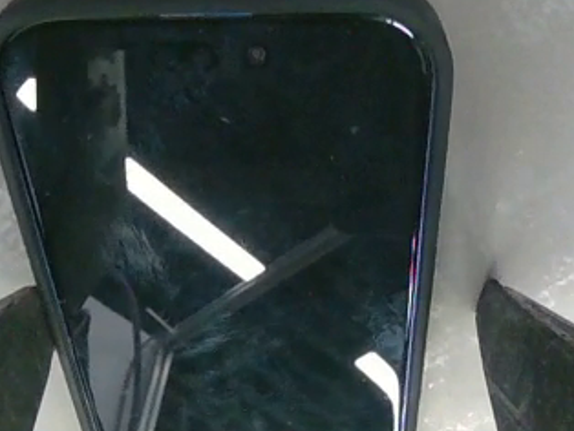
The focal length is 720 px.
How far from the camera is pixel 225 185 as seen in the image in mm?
123

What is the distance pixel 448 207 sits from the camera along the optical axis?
13.8 cm

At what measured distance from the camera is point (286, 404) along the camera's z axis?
0.528 feet

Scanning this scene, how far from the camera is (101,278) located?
0.141 m

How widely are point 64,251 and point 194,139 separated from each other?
36mm

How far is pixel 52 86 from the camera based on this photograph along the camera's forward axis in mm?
114

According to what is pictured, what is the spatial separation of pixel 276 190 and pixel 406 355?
47 millimetres

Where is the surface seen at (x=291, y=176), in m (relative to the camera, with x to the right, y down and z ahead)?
(0.001, -0.007, 0.122)

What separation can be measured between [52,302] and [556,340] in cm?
9.3

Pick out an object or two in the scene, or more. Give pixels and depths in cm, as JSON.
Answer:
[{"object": "flat black smartphone", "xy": [229, 269], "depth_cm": 13.8}]

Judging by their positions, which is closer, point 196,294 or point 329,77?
point 329,77

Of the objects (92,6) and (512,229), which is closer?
(92,6)

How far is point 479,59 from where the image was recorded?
12.0 cm

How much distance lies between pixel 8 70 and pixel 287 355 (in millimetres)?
79

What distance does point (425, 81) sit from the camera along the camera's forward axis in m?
0.110

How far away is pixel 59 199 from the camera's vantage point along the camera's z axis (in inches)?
4.97

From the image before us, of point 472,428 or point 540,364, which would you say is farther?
point 472,428

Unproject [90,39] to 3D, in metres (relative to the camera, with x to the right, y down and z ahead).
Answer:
(-0.030, -0.027, 0.109)
